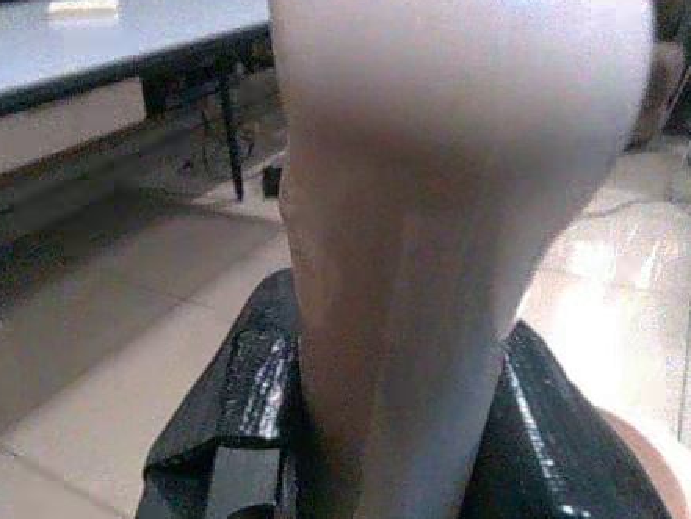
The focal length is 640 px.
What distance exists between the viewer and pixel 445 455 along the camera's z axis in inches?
2.54

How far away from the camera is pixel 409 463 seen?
6.4cm

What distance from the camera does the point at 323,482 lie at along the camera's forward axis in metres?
0.067

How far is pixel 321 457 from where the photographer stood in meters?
0.065

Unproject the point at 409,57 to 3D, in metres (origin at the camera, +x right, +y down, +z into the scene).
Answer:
(0.005, -0.017, 0.055)

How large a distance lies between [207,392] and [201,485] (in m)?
0.012

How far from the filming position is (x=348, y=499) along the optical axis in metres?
0.068

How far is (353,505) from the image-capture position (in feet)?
0.223

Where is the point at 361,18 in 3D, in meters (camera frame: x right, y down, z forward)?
(0.001, -0.021, 0.057)

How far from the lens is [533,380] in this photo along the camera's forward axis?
0.069 m

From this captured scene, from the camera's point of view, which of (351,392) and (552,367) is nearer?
(351,392)

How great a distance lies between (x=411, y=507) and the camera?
0.220 ft

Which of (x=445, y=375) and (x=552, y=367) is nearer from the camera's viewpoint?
(x=445, y=375)

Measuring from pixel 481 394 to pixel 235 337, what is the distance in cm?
2.9
